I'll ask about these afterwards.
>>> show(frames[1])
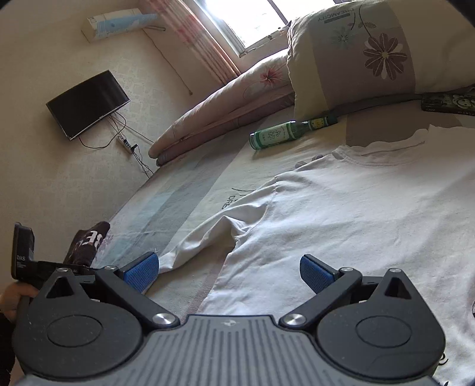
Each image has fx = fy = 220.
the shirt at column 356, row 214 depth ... 235 mm
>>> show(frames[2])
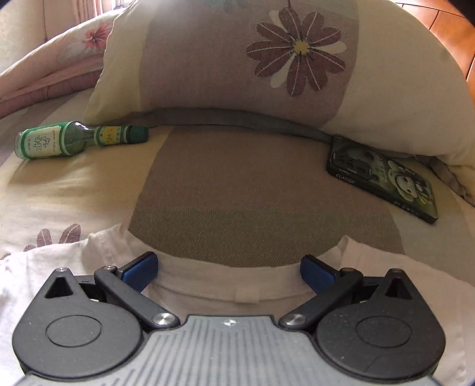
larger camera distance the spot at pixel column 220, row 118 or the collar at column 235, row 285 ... The spot at pixel column 220, row 118
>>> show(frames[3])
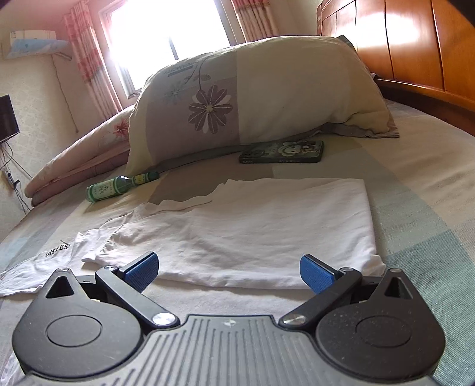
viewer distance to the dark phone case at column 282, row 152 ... 396 mm
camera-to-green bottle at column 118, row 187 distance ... 526 mm
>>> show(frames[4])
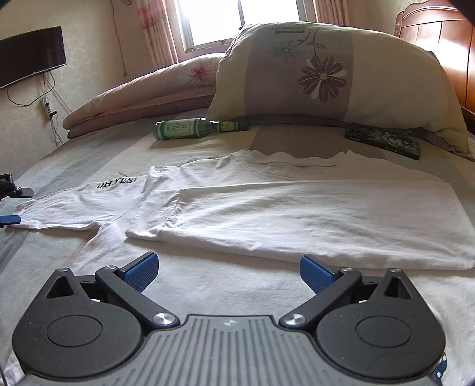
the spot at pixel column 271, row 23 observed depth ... 443 mm
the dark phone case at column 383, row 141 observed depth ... 332 mm
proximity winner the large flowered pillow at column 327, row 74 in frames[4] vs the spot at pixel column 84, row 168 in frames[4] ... The large flowered pillow at column 327, row 74 in frames[4]
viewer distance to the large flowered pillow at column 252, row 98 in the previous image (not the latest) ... 415 mm
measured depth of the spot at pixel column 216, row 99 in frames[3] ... 438 mm
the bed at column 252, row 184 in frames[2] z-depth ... 200 mm
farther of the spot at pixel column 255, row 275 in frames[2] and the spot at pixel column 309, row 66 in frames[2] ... The spot at pixel column 309, row 66 in frames[2]
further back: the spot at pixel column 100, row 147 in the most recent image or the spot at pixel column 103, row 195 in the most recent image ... The spot at pixel column 100, row 147 in the most recent image
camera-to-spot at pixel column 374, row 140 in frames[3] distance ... 342 mm
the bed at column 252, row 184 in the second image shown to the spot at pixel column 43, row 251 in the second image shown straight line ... 207 mm
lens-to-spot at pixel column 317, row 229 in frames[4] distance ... 199 mm
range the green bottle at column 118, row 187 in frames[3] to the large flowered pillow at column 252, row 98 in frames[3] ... 393 mm
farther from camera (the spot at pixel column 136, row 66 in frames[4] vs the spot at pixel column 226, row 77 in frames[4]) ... The spot at pixel column 136, row 66 in frames[4]
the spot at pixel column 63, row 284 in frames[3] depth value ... 69 mm
